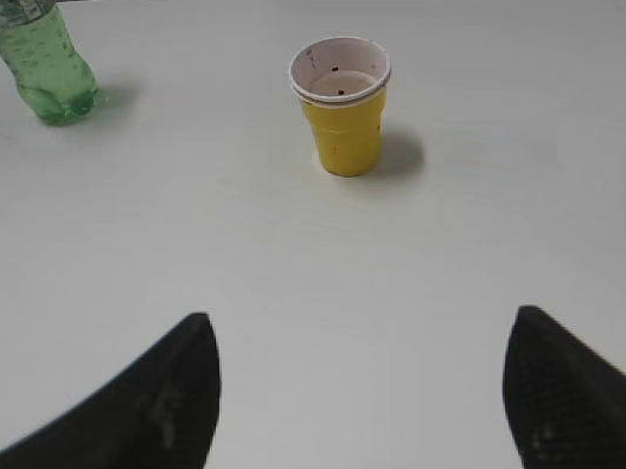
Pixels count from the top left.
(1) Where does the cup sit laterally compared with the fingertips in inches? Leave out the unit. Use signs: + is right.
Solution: -0.5
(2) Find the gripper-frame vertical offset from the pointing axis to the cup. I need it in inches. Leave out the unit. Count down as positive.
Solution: -0.1
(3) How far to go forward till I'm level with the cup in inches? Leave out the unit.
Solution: 13.7
